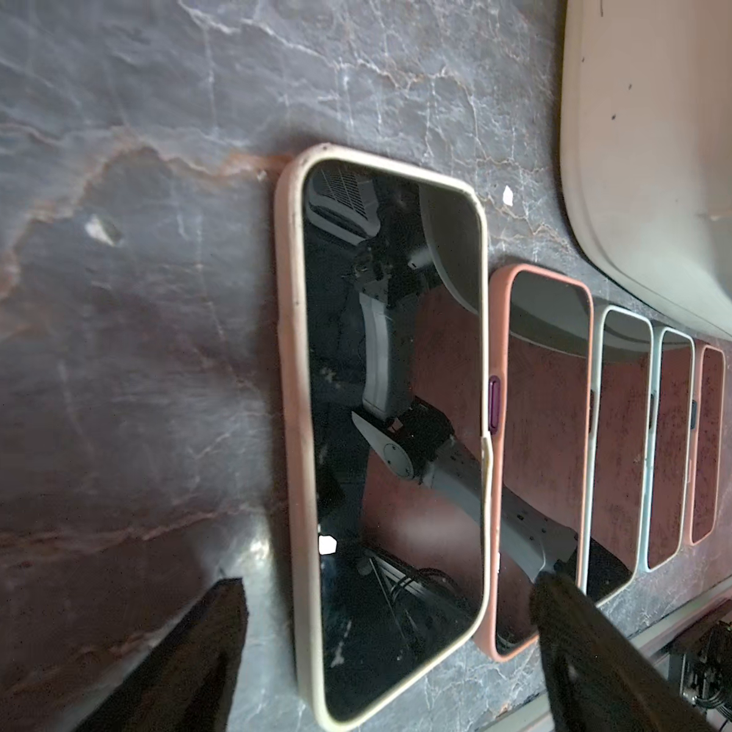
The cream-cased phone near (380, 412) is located 4.6 centimetres from the end effector's fingertips.
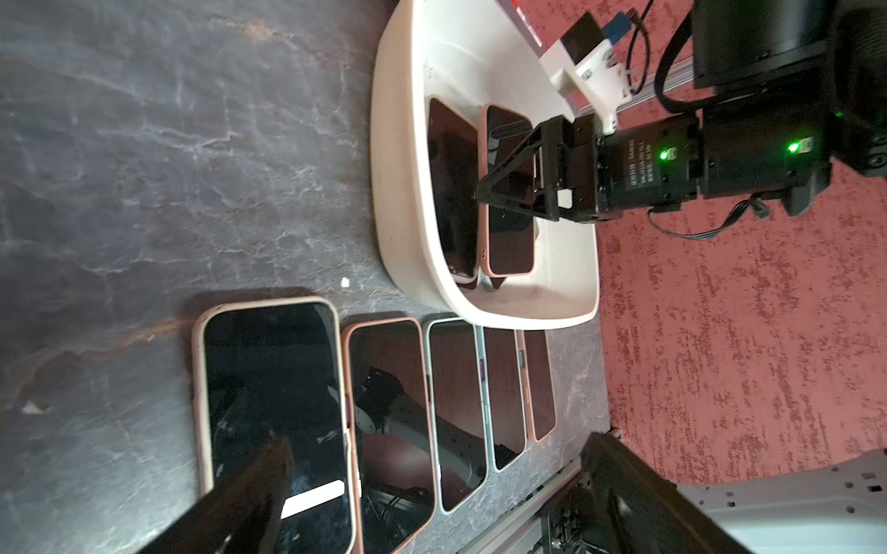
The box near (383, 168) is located 18.0 centimetres from the end effector's fingertips.
